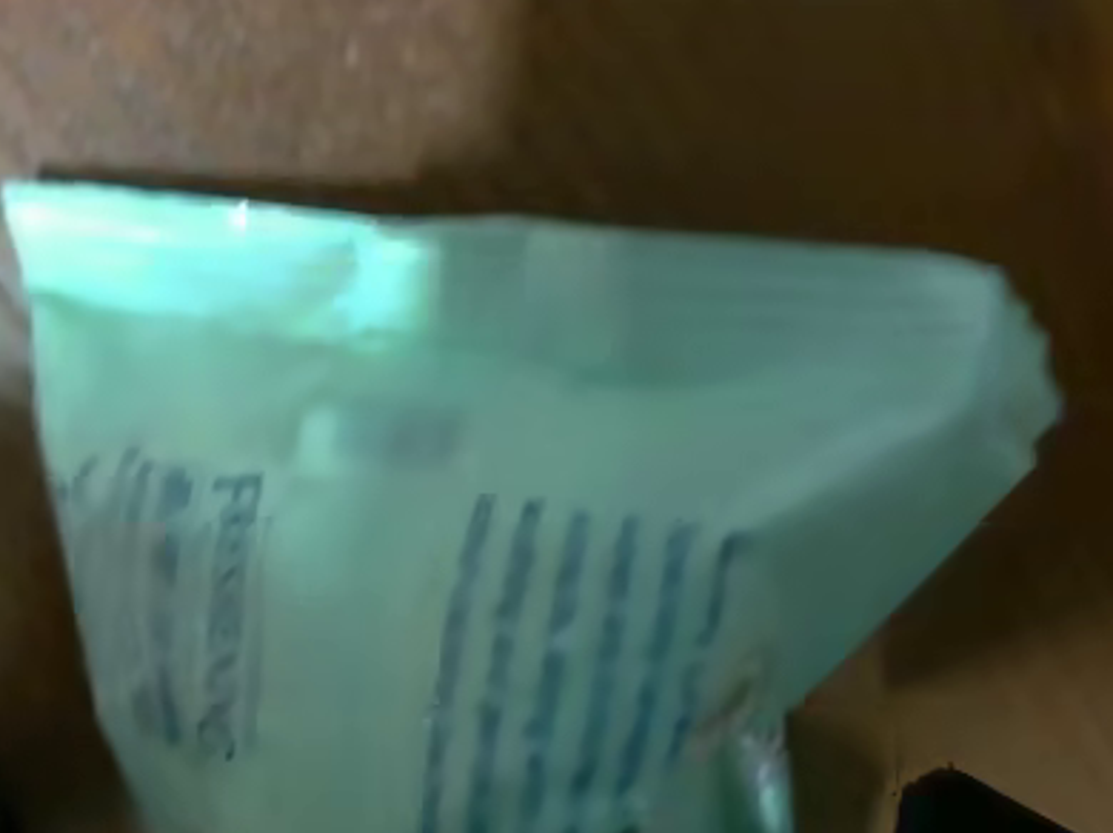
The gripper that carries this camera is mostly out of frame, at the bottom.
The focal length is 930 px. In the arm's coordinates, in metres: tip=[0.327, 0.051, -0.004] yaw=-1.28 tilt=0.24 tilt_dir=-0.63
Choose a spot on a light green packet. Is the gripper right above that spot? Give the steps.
Light green packet: at (517, 477)
Going straight down, the gripper lands at: (418, 755)
Gap right in the image ≈ 0.001 m
Gap up in the image ≈ 0.045 m
Image right, in the arm's axes = (cos(yaw), sin(yaw)) = (cos(-1.28), sin(-1.28)) = (0.287, -0.958)
Image up, in the arm's axes = (-sin(yaw), cos(yaw)) = (0.958, 0.287)
Move = gap right * image right + gap up * image up = 0.001 * (0.287, -0.958) + 0.045 * (0.958, 0.287) = (0.043, 0.012) m
Target = tip + move = (0.327, 0.051) + (0.043, 0.012) = (0.370, 0.063) m
Distance to move = sqrt(0.043^2 + 0.012^2) = 0.045 m
Lined up (within 0.02 m)? 0.045 >= 0.02, so no
